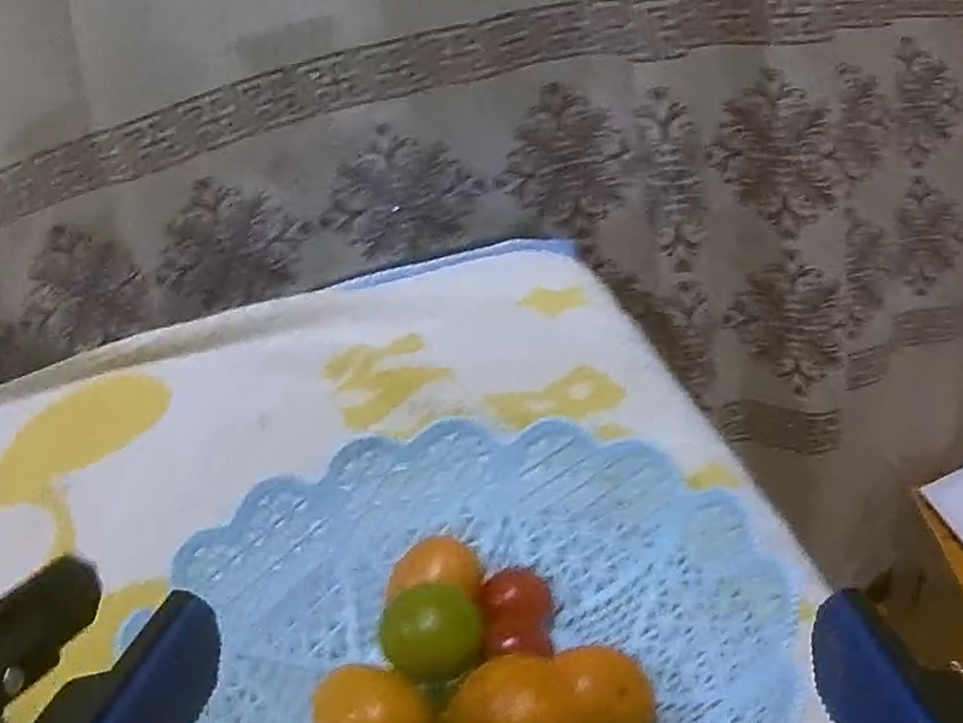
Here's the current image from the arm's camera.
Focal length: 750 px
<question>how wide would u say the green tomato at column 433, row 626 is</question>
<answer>3.3 cm.</answer>
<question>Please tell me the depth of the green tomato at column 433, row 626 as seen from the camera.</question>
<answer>22.5 cm.</answer>
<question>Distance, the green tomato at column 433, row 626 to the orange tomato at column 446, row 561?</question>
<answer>4.0 cm.</answer>
